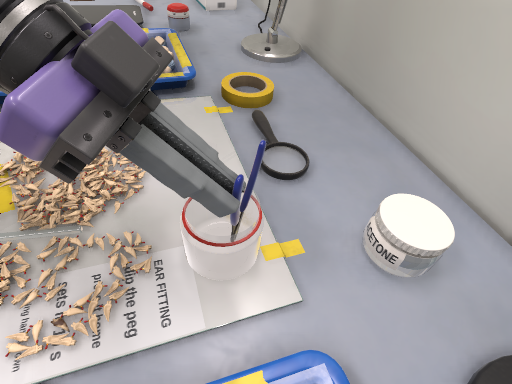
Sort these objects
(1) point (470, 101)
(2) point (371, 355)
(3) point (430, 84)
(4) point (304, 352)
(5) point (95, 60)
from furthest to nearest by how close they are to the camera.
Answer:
(3) point (430, 84)
(1) point (470, 101)
(2) point (371, 355)
(4) point (304, 352)
(5) point (95, 60)

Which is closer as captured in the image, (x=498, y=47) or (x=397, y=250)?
(x=397, y=250)

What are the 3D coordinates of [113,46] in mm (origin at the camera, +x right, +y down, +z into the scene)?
(-80, -82, 168)

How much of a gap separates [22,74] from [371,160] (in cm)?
49.3

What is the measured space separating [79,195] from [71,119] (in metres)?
0.281

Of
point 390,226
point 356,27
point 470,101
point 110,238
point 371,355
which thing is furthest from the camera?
point 356,27

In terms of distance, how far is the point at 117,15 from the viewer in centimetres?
20.2

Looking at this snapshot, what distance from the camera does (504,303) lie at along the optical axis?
0.357m

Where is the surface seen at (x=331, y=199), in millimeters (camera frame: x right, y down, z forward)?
(114, 11, 454)

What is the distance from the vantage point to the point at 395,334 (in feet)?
1.054

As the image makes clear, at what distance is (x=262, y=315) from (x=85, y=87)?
26.8 centimetres

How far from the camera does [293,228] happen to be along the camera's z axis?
0.409 m

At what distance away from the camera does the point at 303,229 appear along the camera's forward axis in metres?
0.410

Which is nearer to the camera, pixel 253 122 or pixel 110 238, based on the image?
pixel 110 238

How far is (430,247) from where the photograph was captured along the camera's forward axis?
32.7 centimetres

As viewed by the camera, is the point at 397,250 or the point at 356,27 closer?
the point at 397,250

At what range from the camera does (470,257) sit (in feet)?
1.313

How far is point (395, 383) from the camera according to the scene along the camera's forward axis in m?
0.289

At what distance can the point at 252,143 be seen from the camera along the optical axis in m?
0.534

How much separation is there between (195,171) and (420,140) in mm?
478

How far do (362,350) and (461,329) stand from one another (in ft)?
0.396

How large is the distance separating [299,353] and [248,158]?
31.4 cm

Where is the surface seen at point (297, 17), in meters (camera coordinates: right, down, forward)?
(0.122, -0.514, 0.881)
